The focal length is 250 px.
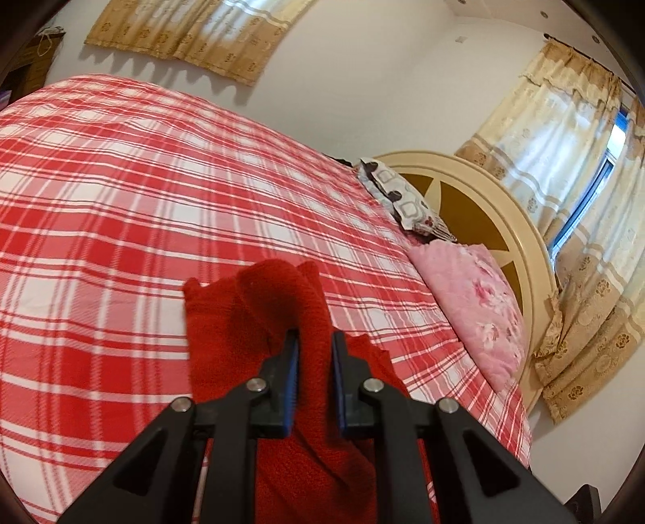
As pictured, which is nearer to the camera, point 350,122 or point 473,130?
point 473,130

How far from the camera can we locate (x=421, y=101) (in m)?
1.327

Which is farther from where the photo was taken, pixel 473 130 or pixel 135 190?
pixel 473 130

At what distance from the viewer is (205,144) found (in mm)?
487

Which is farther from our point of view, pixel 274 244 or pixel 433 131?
pixel 433 131

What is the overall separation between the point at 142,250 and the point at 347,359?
0.246m

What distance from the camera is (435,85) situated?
48.35 inches

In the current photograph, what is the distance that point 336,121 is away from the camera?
1817 millimetres

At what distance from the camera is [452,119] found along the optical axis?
113.5cm

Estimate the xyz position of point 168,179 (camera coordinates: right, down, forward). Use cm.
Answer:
(-23.6, -15.1, 32.6)

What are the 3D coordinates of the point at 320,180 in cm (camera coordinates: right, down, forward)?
(1.8, -31.1, 78.9)

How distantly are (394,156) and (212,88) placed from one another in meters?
1.391

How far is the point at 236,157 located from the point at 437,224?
883mm

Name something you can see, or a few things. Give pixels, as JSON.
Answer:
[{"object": "red sweater", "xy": [250, 323]}]

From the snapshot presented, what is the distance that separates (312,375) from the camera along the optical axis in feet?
0.306

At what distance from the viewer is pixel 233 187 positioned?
0.424 metres

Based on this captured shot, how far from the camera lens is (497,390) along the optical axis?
47.4 centimetres

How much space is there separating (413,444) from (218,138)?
716 mm
